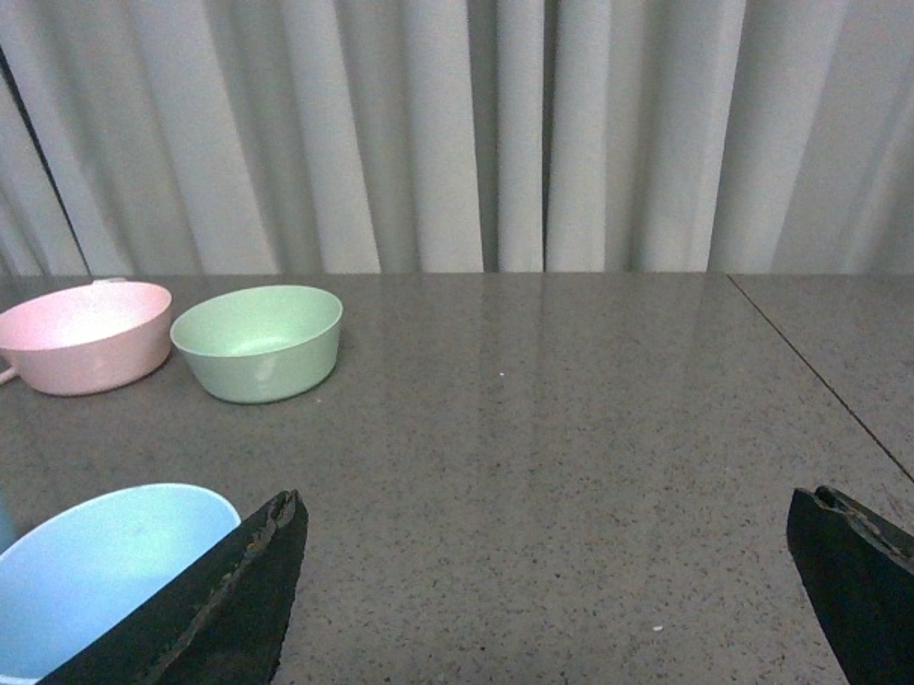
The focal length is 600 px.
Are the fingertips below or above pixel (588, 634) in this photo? above
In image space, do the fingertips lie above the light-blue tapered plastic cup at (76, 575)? yes
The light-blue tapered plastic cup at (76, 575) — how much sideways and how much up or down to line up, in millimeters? left 153, down 100
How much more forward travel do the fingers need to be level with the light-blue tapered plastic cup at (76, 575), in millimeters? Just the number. 70
